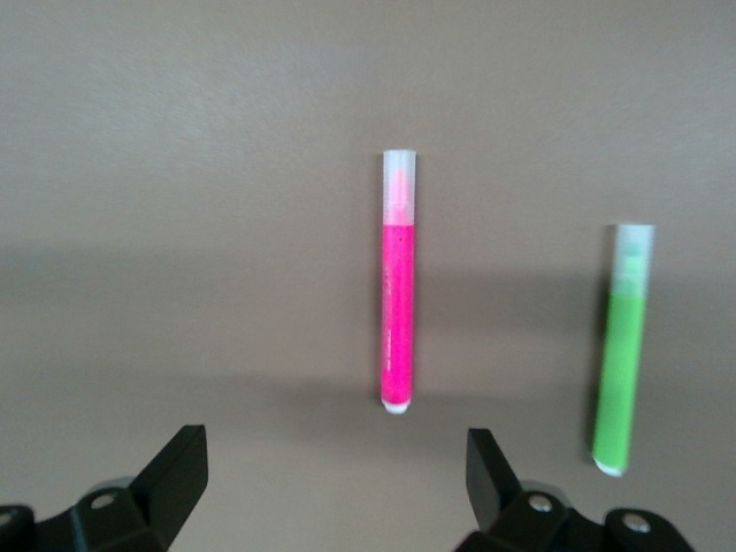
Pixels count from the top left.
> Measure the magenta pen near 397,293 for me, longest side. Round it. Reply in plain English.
I'd say 13 cm.
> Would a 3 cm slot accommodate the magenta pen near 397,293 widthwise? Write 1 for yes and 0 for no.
1
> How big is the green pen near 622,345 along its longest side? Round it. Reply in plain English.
I make the green pen near 622,345 about 13 cm.
